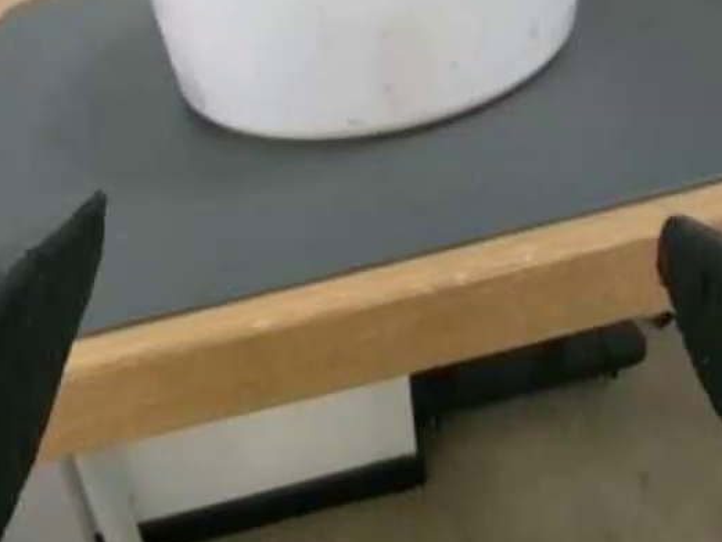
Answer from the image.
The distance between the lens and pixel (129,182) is 25 centimetres.
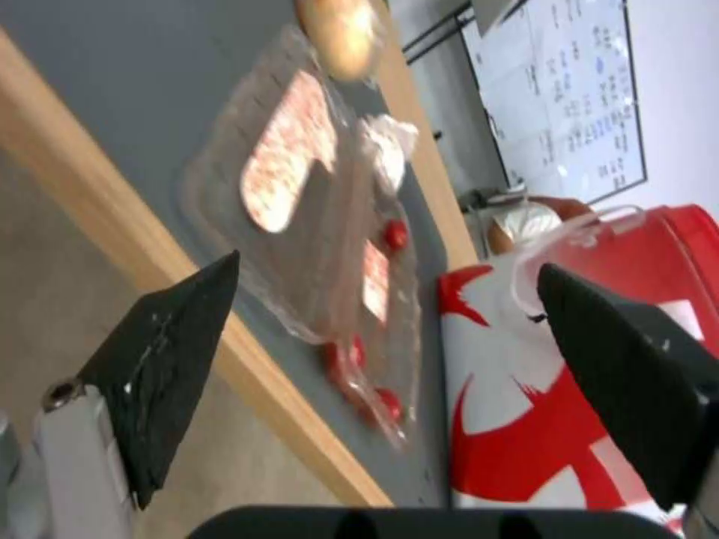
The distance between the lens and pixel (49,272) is 76 centimetres.
